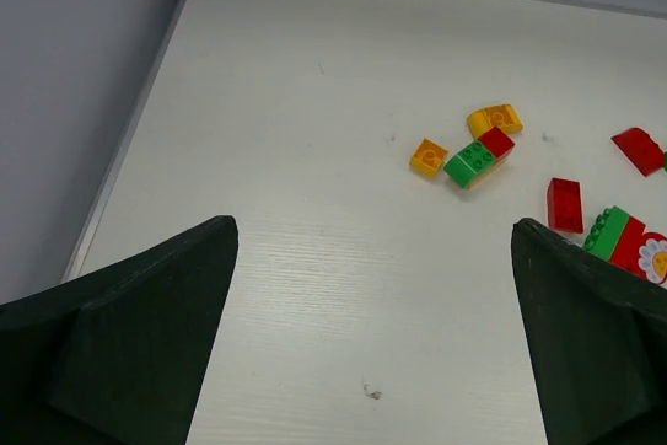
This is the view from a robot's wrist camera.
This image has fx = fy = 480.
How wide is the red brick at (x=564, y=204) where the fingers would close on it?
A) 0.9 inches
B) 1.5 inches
B
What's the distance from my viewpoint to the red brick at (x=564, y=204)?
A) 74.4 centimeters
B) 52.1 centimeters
B
